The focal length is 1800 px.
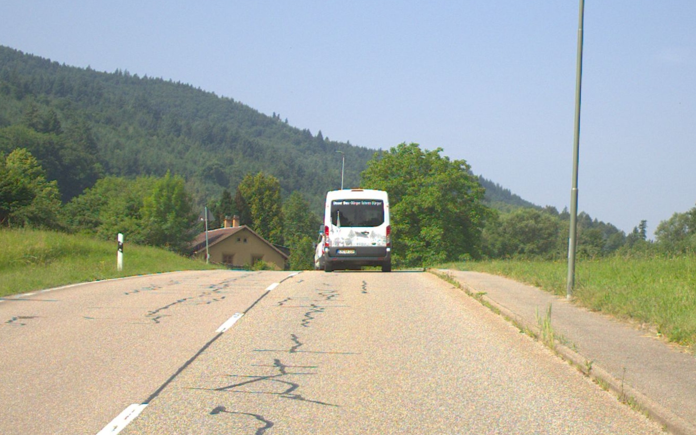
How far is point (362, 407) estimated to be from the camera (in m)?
13.7

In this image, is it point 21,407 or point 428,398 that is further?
point 428,398

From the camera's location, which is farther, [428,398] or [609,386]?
[609,386]

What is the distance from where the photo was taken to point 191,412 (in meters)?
13.2

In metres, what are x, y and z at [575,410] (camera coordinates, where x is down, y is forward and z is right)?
(1.46, 13.71, 1.73)

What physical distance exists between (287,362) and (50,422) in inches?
210

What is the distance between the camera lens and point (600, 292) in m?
28.1

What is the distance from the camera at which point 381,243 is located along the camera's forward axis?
2075 inches

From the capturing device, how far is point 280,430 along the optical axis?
12218 millimetres

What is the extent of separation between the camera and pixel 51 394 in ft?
47.3

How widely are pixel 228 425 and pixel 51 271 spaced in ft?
80.0

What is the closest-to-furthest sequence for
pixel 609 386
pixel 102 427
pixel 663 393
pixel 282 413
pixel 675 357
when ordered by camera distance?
pixel 102 427
pixel 282 413
pixel 663 393
pixel 609 386
pixel 675 357

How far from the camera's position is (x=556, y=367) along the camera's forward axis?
17353 millimetres

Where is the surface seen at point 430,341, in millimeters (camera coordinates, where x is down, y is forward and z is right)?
(1416, 20695, 955)

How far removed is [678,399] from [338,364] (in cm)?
451

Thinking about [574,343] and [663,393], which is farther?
[574,343]

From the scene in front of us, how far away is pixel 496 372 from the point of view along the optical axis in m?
16.9

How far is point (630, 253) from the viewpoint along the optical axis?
111 ft

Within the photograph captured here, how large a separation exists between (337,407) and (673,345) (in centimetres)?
695

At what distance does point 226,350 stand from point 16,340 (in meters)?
2.45

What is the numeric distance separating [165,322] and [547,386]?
336 inches

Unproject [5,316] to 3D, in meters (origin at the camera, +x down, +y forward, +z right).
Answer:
(1.29, 23.78, -4.49)

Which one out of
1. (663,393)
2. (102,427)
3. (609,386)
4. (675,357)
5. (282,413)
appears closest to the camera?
(102,427)
